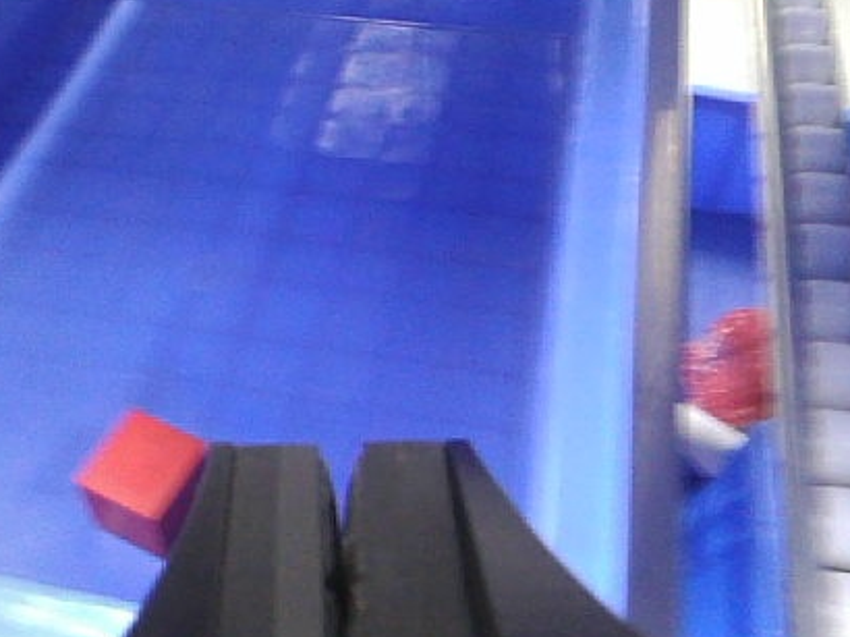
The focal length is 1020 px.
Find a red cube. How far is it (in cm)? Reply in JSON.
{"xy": [139, 476], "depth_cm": 37.0}
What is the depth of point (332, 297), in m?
0.480
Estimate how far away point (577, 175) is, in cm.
28.5
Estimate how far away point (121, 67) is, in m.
0.612
